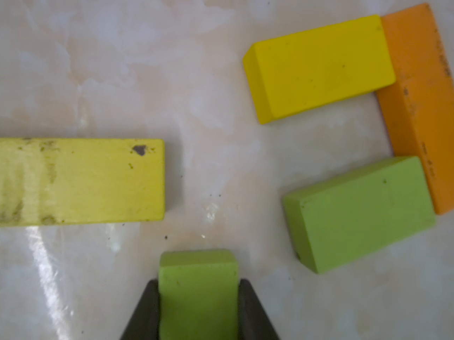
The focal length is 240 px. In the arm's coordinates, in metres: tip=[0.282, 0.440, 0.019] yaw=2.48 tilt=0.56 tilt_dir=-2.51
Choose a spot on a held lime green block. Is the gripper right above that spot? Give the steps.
Held lime green block: at (198, 311)
Going straight down, the gripper lands at: (206, 299)
Offset right in the image ≈ -0.005 m
Offset up in the image ≈ 0.001 m
Image right, in the arm's axes = (cos(yaw), sin(yaw)) = (cos(2.48), sin(2.48)) = (-0.789, 0.614)
Image up, in the arm's axes = (-sin(yaw), cos(yaw)) = (-0.614, -0.789)
Move = offset right · image right + offset up · image up = -0.005 · (-0.789, 0.614) + 0.001 · (-0.614, -0.789) = (0.003, -0.004) m
Goal = tip + move = (0.282, 0.440) + (0.003, -0.004) = (0.285, 0.436) m
Distance to move = √(0.003² + (-0.004)²) = 0.005 m
Lined up (within 0.02 m)? 0.005 < 0.02, so yes
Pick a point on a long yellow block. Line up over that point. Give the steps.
Long yellow block: at (23, 183)
Going straight down, the gripper lands at: (206, 299)
Offset right in the image ≈ -0.065 m
Offset up in the image ≈ 0.042 m
Image right, in the arm's axes = (cos(yaw), sin(yaw)) = (cos(2.48), sin(2.48)) = (-0.789, 0.614)
Image up, in the arm's axes = (-sin(yaw), cos(yaw)) = (-0.614, -0.789)
Move = offset right · image right + offset up · image up = -0.065 · (-0.789, 0.614) + 0.042 · (-0.614, -0.789) = (0.025, -0.073) m
Goal = tip + move = (0.282, 0.440) + (0.025, -0.073) = (0.307, 0.367) m
Distance to move = √(0.025² + (-0.073)²) = 0.077 m
Lined up before moving (within 0.02 m)? 0.077 ≥ 0.02, so no
